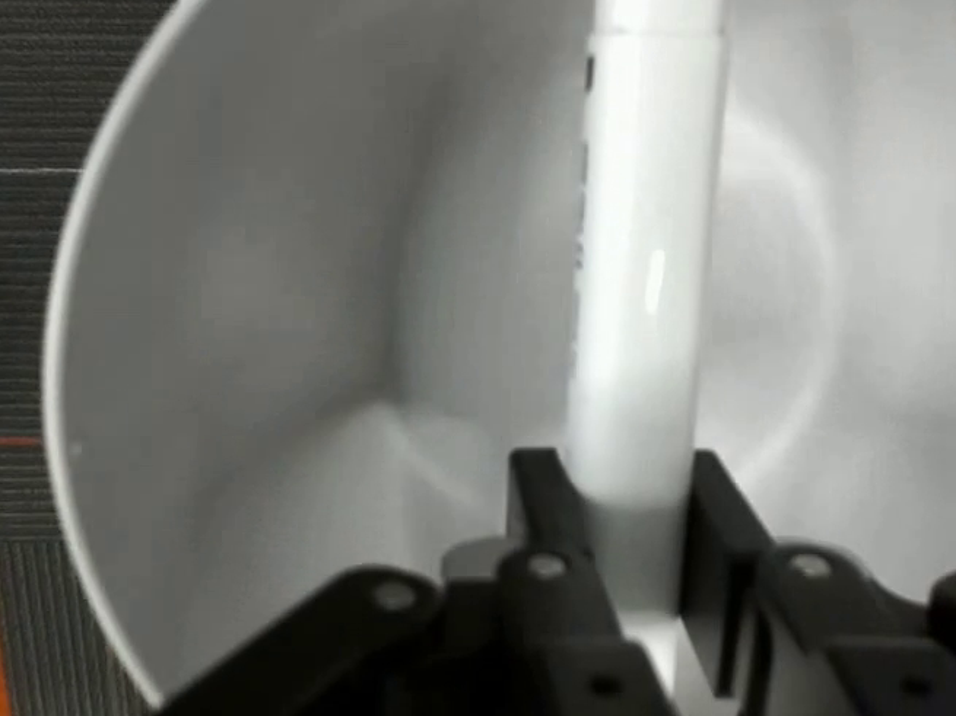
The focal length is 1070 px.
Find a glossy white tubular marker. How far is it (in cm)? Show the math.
Pixel: (658, 41)
Edges: (578, 317), (700, 325)
Span in the image = √((700 - 578)² + (325 - 317)²) = 122 px
True span ≈ 1.7 cm
Distance = focal length · true span / span in the image = 1070 · 1.7 / 122 = 14.9 cm
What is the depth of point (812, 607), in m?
0.119
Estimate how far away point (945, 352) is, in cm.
20.0
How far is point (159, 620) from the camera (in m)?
0.166
